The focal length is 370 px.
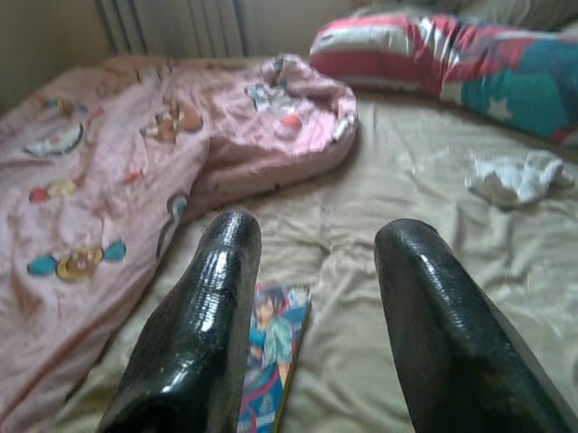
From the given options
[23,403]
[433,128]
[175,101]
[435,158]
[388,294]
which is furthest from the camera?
[175,101]

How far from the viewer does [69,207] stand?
67.9 centimetres

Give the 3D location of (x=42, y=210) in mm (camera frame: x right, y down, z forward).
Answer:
(-460, -13, 677)

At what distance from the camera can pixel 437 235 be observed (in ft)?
0.290

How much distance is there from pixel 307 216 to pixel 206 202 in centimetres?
19.4

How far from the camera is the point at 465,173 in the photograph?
29.57 inches

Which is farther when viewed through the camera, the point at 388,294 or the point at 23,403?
the point at 23,403

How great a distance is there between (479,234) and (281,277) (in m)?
0.340

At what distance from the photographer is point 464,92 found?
2.944 ft

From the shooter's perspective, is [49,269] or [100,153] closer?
[49,269]

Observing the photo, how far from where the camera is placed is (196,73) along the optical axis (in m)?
1.305

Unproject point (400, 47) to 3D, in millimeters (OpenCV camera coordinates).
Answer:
(306, -467, 991)

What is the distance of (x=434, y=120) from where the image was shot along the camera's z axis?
0.928 meters

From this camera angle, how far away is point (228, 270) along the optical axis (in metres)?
0.071

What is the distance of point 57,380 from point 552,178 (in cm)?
85.4

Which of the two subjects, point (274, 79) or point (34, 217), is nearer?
point (34, 217)

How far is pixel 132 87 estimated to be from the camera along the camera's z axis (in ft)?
3.782

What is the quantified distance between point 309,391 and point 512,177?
0.575m

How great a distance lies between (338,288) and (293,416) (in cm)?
19.3

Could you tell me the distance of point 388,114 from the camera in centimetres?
97.6

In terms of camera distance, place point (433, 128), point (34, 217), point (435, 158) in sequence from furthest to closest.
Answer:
point (433, 128), point (435, 158), point (34, 217)

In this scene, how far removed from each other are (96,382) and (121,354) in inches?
1.53

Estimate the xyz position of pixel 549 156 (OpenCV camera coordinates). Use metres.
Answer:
(0.515, -0.121, 0.710)
